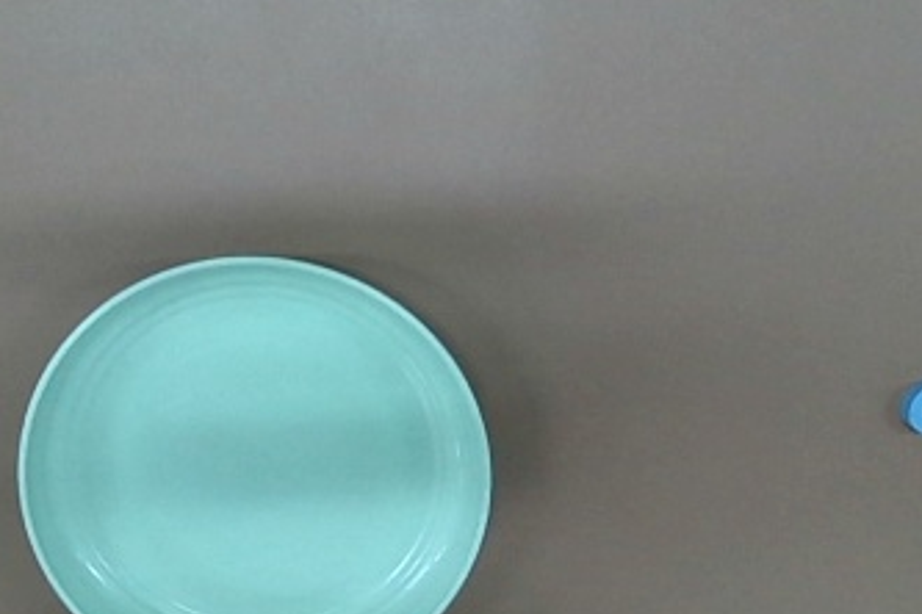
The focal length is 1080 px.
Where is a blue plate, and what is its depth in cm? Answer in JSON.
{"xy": [256, 474], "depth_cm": 47.5}
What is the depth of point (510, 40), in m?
0.434
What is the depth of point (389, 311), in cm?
44.0
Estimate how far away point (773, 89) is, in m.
0.440
